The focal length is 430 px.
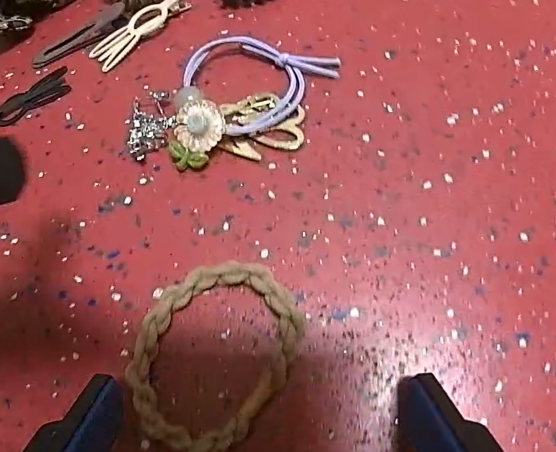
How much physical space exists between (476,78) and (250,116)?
101mm

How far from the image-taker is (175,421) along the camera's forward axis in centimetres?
11.7

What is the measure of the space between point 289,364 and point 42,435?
0.073 meters

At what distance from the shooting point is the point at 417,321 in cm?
12.6

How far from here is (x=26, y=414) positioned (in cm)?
11.9

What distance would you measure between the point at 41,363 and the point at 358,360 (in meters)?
0.106

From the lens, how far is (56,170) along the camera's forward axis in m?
0.158

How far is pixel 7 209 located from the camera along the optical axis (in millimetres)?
153

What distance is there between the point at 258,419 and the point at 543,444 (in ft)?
0.313

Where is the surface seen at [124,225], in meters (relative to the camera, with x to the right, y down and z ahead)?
(-0.054, -0.001, 0.145)

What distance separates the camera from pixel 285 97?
156 millimetres

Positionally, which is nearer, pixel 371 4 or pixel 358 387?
pixel 358 387

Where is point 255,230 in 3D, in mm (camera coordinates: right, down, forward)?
(-8, 1, 141)

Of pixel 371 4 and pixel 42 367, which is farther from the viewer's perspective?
pixel 371 4

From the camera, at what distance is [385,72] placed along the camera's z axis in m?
0.168

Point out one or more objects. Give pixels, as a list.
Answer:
- braided hair tie (213, 360)

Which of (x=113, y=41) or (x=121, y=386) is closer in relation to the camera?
(x=121, y=386)

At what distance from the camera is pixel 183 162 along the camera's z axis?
149mm
